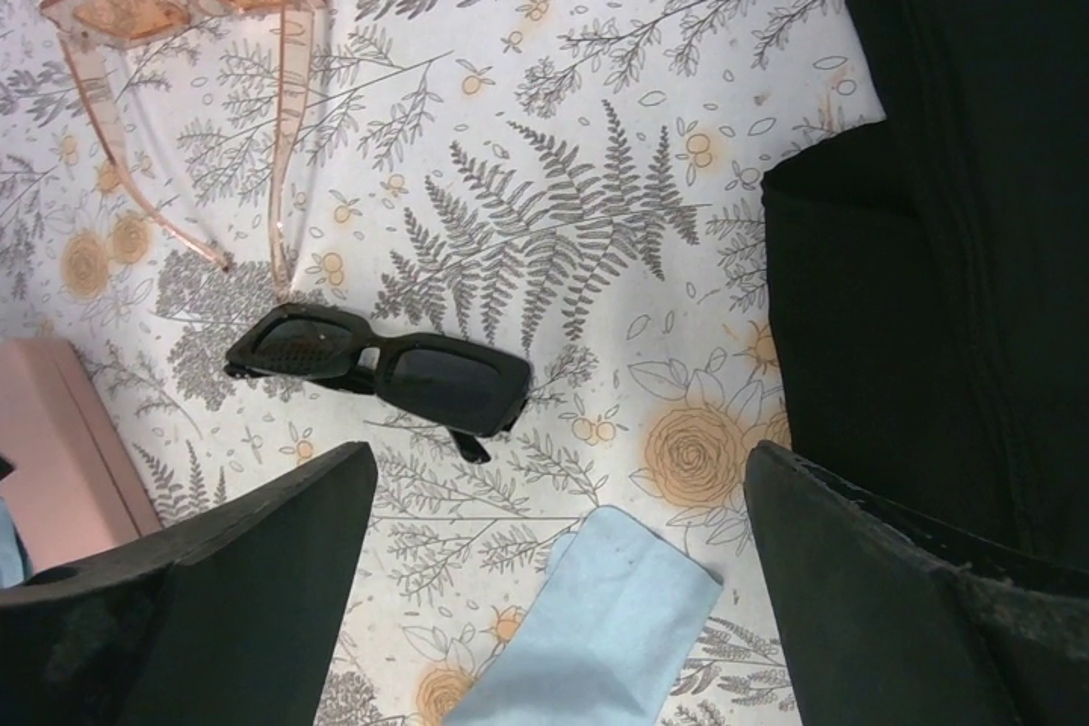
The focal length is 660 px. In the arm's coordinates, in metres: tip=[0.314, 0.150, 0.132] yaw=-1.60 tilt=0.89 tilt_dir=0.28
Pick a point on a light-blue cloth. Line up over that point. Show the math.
Light-blue cloth: pixel (587, 666)
Spot straight below the gripper: (668, 401)
Error right in the picture ≈ -0.036 m
Error up in the picture ≈ -0.118 m
Picture right, in the arm's axes = (cos(yaw), sin(yaw)) = (cos(-1.60), sin(-1.60)) = (-0.029, -1.000)
Picture up, in the arm's axes = (-sin(yaw), cos(yaw)) = (1.000, -0.029)
Move = error right × picture right + error up × picture up = -0.036 × (-0.029, -1.000) + (-0.118) × (1.000, -0.029) = (-0.117, 0.039) m
New position = tip + move = (0.314, 0.150) + (-0.117, 0.039) = (0.197, 0.189) m
Length of the move = √((-0.117)² + 0.039²) = 0.123 m
Lined up already (within 0.02 m)? 0.123 ≥ 0.02, so no
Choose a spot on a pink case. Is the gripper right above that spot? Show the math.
Pink case: pixel (74, 495)
Spot straight below the gripper: (668, 401)
Error right in the picture ≈ -0.319 m
Error up in the picture ≈ -0.057 m
Picture right, in the arm's axes = (cos(yaw), sin(yaw)) = (cos(-1.60), sin(-1.60)) = (-0.029, -1.000)
Picture up, in the arm's axes = (-sin(yaw), cos(yaw)) = (1.000, -0.029)
Move = error right × picture right + error up × picture up = -0.319 × (-0.029, -1.000) + (-0.057) × (1.000, -0.029) = (-0.048, 0.321) m
New position = tip + move = (0.314, 0.150) + (-0.048, 0.321) = (0.266, 0.471) m
Length of the move = √((-0.048)² + 0.321²) = 0.325 m
Lined up (within 0.02 m)? 0.325 ≥ 0.02, so no
